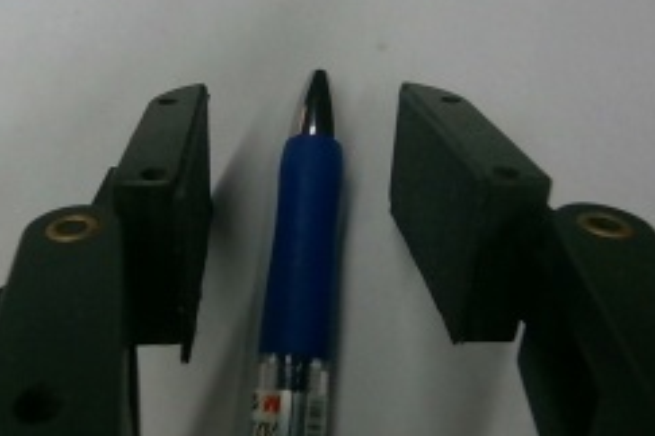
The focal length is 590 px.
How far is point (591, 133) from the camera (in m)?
0.11
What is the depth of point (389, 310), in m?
0.10
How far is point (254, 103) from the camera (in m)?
0.12
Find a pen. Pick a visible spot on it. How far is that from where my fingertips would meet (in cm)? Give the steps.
Where the fingertips would meet: at (287, 134), depth ≈ 10.8 cm
Pen: at (292, 394), depth ≈ 8.8 cm
Forward = object depth - fingertip depth = 8.8 - 10.8 = -2.0 cm
Right of the fingertips ≈ 0.0 cm
Down from the fingertips ≈ 4.0 cm
Total distance = √(forward² + right² + down²) = √((-2.0)² + 0.0² + 4.0²) = 4.5 cm
